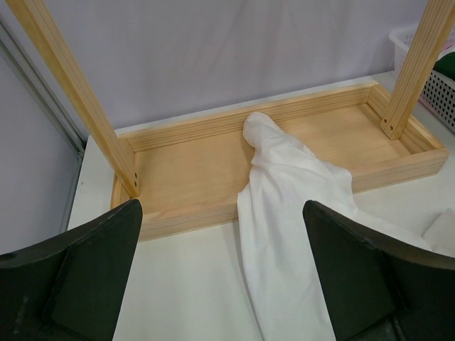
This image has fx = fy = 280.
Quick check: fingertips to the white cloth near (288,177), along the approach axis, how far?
18.8 cm
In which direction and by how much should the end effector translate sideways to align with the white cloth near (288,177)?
Right by 9.1 cm
